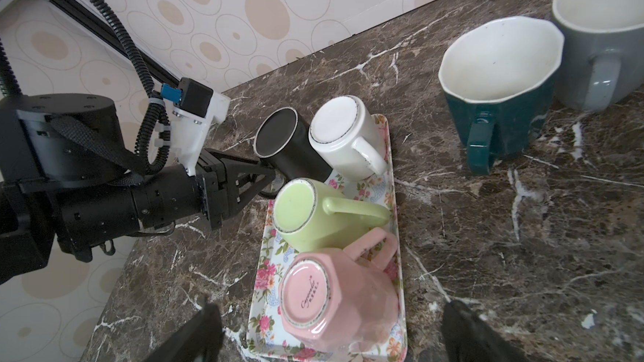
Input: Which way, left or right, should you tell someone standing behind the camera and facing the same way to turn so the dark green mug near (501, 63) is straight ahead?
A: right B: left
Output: A
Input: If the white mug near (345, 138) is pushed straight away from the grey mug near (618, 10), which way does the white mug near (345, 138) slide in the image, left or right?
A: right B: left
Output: B
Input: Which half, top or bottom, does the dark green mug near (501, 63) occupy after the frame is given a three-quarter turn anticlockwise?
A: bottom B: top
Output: A
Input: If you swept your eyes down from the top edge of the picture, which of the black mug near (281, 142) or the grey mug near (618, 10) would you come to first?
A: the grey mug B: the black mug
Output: A
